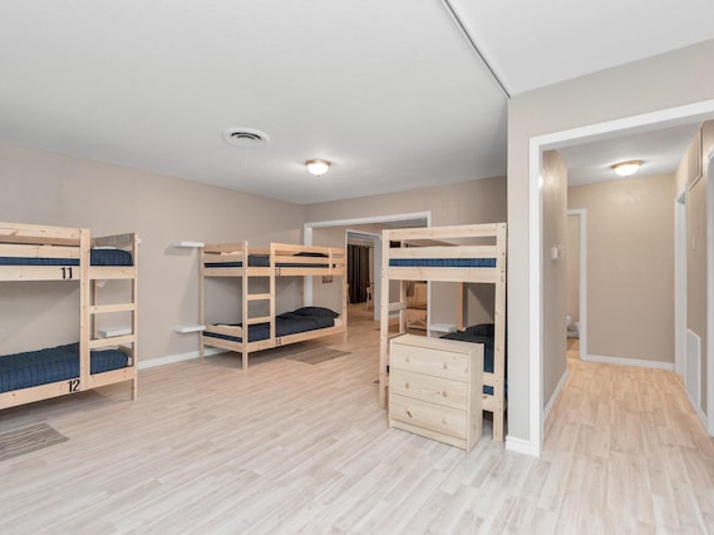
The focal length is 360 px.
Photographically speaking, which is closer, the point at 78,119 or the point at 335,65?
the point at 335,65

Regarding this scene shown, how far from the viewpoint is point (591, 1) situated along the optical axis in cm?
157

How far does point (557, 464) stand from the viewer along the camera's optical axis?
226 centimetres

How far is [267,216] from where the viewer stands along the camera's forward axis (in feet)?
19.4

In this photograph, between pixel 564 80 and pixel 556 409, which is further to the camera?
pixel 556 409

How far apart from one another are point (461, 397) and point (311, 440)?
42.7 inches

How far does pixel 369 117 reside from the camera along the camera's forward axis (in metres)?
2.86

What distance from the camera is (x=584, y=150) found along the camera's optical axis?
350 cm

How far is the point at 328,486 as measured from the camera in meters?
2.02

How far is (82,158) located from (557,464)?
5075mm

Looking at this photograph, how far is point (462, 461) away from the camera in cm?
230

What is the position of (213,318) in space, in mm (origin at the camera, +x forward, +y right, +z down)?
(5151, -2021, 729)

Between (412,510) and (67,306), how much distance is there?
392cm

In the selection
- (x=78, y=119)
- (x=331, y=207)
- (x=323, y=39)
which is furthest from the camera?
(x=331, y=207)

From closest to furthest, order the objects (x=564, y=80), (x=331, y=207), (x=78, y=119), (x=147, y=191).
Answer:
(x=564, y=80) → (x=78, y=119) → (x=147, y=191) → (x=331, y=207)

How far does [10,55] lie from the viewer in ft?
6.62

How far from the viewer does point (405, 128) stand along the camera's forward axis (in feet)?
10.2

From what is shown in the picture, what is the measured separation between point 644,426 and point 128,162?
17.9 ft

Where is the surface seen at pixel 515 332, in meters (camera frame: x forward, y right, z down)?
(2.39, 1.05, 0.43)

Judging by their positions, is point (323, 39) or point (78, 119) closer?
point (323, 39)

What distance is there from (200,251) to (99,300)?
1.31 meters

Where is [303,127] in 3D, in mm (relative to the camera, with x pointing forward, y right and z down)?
(3042, -450, -1175)

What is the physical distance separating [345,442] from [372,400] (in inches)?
32.8
